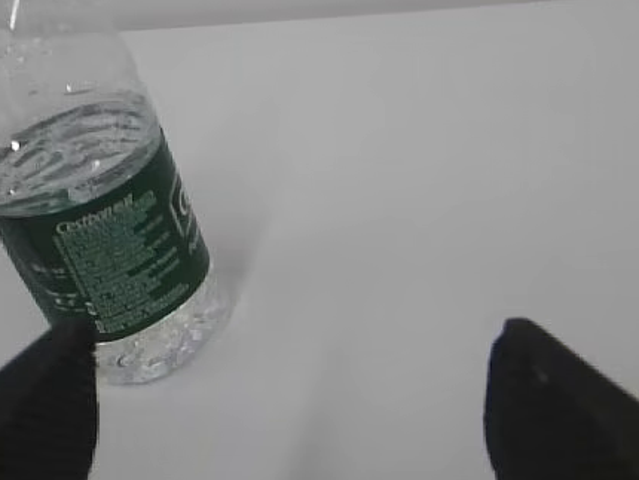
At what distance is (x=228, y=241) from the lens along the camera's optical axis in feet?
1.050

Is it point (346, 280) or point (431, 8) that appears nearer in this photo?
point (346, 280)

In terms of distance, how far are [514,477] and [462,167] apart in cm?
23.4

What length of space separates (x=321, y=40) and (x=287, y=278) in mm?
205

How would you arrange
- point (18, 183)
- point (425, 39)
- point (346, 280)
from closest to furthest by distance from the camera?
point (18, 183) → point (346, 280) → point (425, 39)

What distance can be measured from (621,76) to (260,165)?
0.595ft

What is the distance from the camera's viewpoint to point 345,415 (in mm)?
242

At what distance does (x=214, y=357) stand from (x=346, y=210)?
0.299ft

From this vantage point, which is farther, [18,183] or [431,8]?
[431,8]

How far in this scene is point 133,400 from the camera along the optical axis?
26.3 centimetres

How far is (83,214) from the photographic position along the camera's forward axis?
8.67 inches

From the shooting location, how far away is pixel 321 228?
0.314m

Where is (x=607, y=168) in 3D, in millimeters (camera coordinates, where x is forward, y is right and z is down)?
(311, 120, -30)

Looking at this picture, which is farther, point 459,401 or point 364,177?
point 364,177

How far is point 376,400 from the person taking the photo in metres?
0.244

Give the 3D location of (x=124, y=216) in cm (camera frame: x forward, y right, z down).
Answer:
(22.8, -6.2, -0.7)

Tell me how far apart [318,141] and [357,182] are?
42 millimetres

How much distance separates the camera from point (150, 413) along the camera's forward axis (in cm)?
25.6

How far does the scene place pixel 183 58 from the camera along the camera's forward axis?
46.3 centimetres

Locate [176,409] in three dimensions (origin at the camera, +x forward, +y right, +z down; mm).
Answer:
(256, -50, 59)

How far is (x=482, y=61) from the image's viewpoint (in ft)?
1.289

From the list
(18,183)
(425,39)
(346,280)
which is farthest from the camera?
(425,39)
